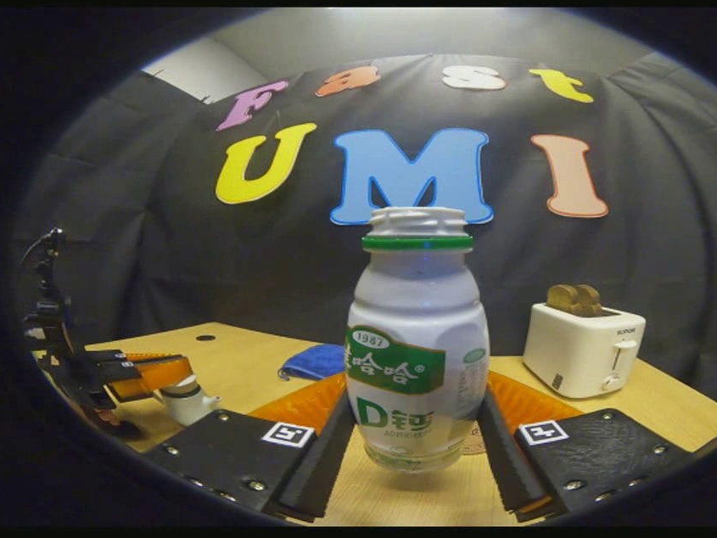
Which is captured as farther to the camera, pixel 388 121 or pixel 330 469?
pixel 388 121

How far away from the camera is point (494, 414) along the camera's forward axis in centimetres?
7.8

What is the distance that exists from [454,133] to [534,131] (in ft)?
0.711

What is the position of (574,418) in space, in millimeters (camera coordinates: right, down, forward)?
(78, 63, 50)

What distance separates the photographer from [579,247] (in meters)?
0.407

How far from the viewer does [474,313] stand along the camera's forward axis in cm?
8.6

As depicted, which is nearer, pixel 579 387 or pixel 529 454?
pixel 529 454

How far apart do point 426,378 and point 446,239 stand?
0.184ft

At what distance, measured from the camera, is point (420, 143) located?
50.4 centimetres

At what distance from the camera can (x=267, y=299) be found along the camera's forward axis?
658 mm

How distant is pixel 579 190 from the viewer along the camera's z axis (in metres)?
0.394

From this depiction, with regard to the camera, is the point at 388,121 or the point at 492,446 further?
the point at 388,121

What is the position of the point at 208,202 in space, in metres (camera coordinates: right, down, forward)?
(-0.495, -0.250, 0.681)

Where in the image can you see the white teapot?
(192, 403)

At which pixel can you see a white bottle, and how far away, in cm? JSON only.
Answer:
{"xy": [417, 344], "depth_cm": 8.0}

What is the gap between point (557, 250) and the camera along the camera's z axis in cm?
42.9

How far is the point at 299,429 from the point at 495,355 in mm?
555

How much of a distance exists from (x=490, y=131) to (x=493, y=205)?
0.222 meters

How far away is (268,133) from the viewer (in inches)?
25.13
